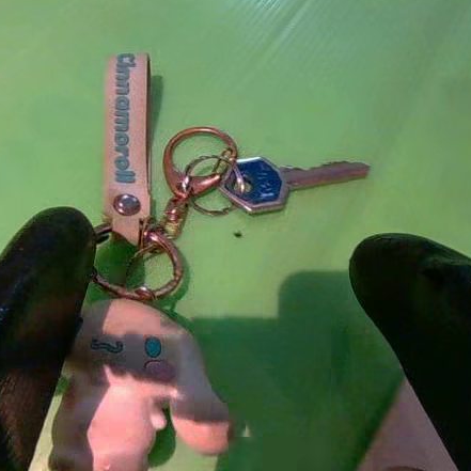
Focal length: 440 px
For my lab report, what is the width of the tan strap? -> approximately 13 mm
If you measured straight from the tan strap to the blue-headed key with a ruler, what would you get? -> approximately 51 mm
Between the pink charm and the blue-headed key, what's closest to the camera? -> the pink charm
